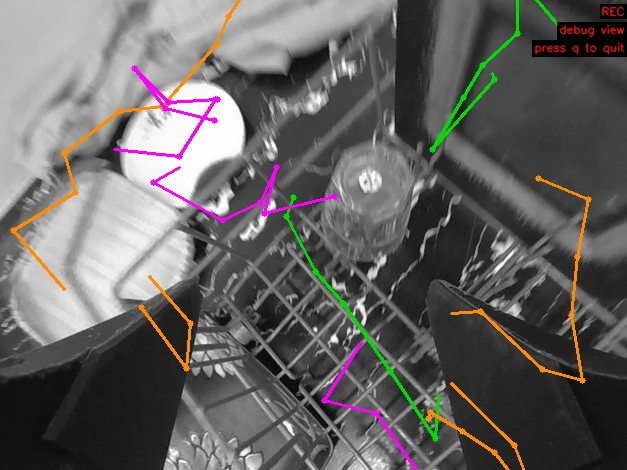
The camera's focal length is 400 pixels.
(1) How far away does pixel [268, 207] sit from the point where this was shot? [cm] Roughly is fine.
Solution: Pixel [268, 207] lies at roughly 42 cm from the camera.
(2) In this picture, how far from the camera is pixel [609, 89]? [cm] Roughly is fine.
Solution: Relative to the camera, pixel [609, 89] sits at a depth of 17 cm.
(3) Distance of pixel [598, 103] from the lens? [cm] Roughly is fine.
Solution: The distance between the camera and pixel [598, 103] comes out to 18 cm.
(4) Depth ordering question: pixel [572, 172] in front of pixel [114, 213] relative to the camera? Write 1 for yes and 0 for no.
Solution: 1
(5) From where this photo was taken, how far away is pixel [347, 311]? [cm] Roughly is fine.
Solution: The z-distance from the camera to pixel [347, 311] is 37 cm.
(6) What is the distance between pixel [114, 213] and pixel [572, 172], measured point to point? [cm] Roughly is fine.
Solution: Measured in 3D, the distance from pixel [114, 213] to pixel [572, 172] is 43 cm.
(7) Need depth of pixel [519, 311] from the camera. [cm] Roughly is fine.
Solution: Along the camera's viewing axis, pixel [519, 311] is 34 cm out.
